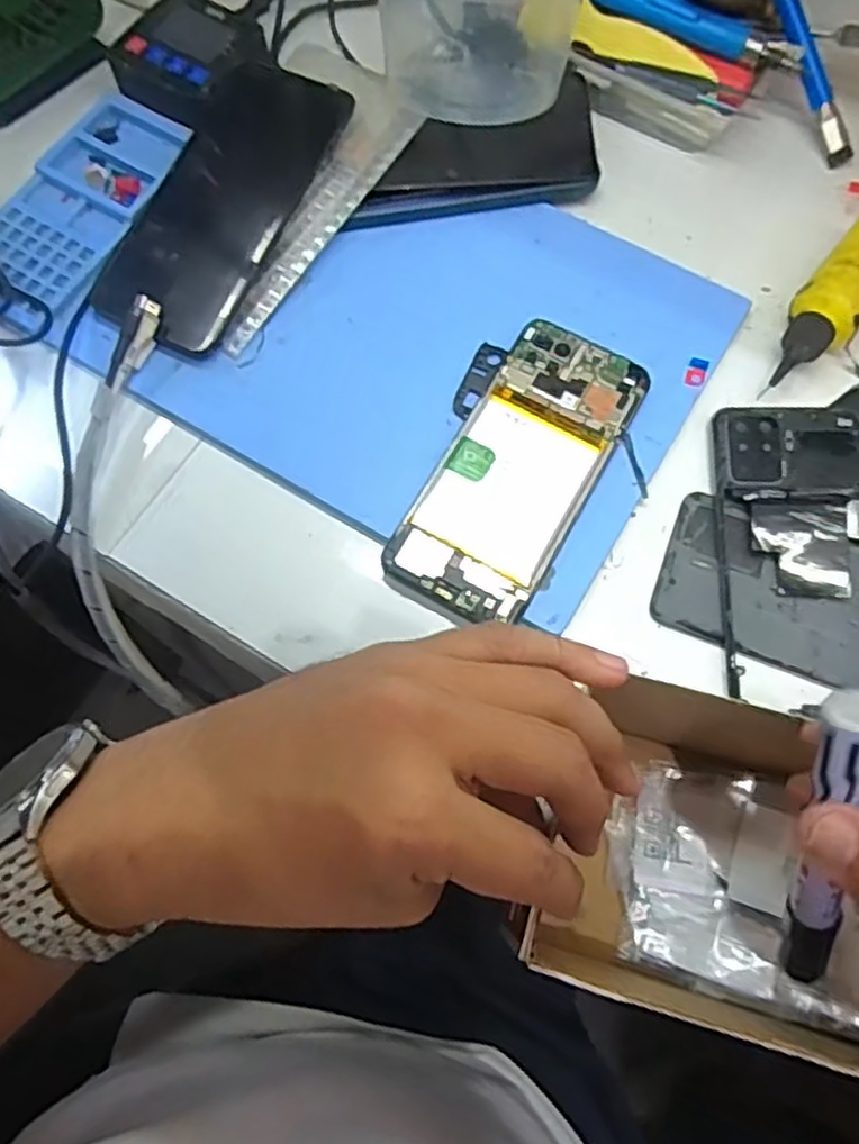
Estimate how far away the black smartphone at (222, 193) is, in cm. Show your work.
Opposite edges: (314, 81), (159, 343)
Actual size across the line of sight ~ 16.4 cm
Size in the image = sqrt((314 - 159)**2 + (343 - 81)**2) = 304 px
Focal length ~ 770 px
Distance = focal length * actual size / size in the image = 770 * 16.4 / 304 = 41.5 cm
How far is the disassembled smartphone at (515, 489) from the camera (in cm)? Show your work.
Opposite edges: (598, 345), (433, 609)
Actual size across the line of sight ~ 15.1 cm
Size in the image = sqrt((598 - 433)**2 + (609 - 345)**2) = 311 px
Distance = focal length * actual size / size in the image = 770 * 15.1 / 311 = 37.4 cm
